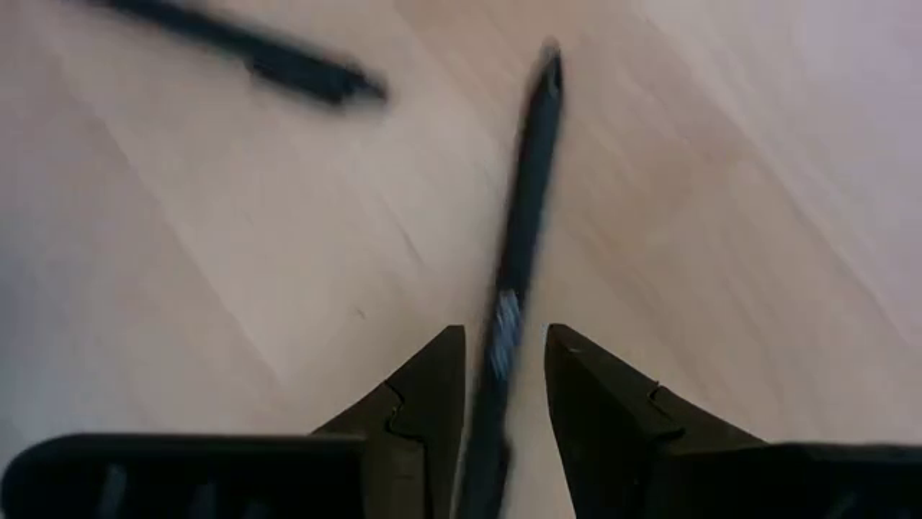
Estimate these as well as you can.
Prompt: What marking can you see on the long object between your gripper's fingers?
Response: It has a small patch of pale, blurry marks on its dark barrel.

Prompt: How far is it, along the gripper's heading, from the fingertips to the black pen at [515, 260], in cm? Leave out the unit.
Response: 1.3

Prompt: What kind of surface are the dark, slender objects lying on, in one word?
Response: Wood

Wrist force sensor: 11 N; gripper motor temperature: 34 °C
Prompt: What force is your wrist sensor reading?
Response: My wrist force sensor is reading 11 N.

Prompt: The black pen at [515, 260] is the target. How far do I shift sideways and vertically to align, in cm? Leave out the unit. Use signs: + is left and down.
Response: [-0.2, -1.6]

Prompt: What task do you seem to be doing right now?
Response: I seem to be lining up my gripper to pick up a pen.

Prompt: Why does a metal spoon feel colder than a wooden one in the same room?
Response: Metal conducts heat away from your hand faster than wood does.

